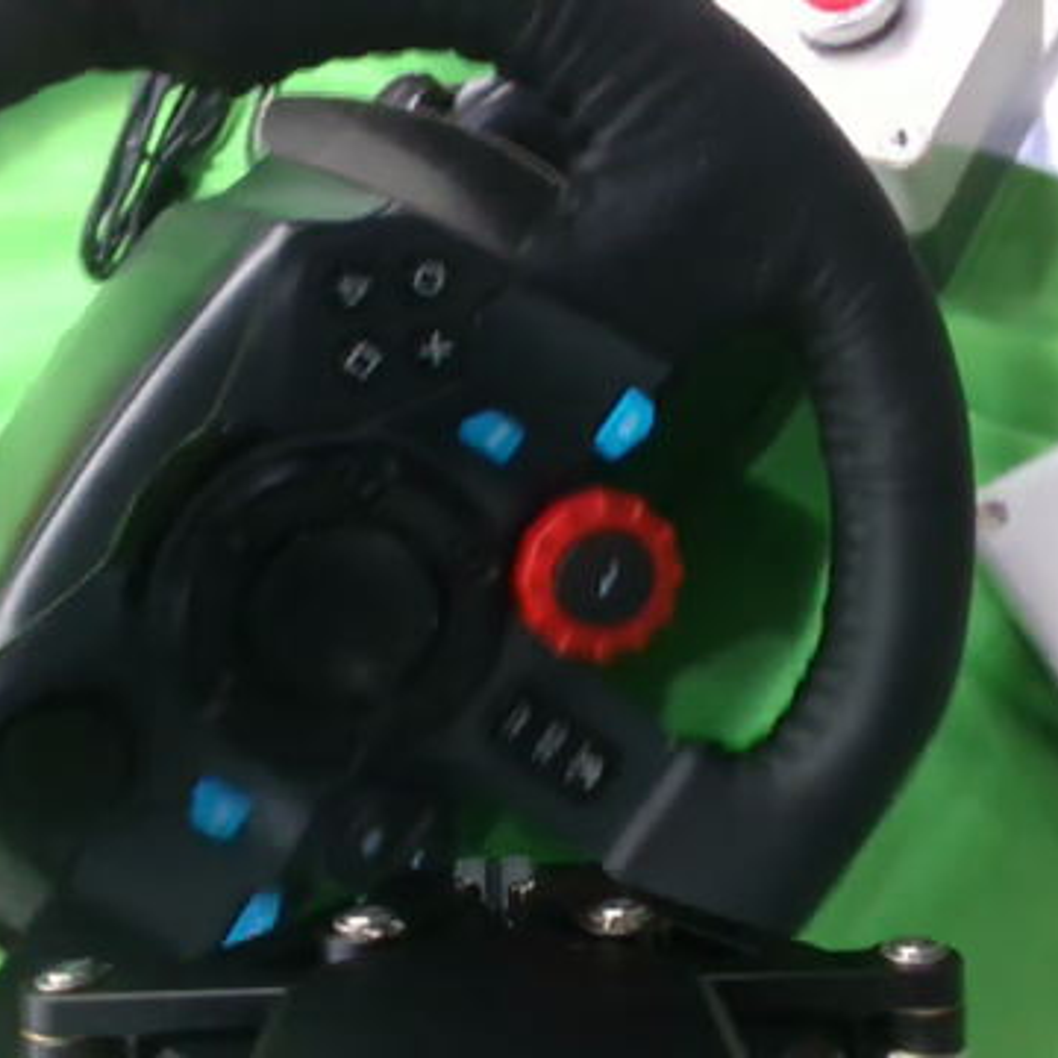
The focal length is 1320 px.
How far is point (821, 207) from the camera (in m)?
0.257
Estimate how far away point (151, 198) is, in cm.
51.0
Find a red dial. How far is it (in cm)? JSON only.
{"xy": [598, 568], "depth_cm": 28.0}
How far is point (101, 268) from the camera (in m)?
0.508
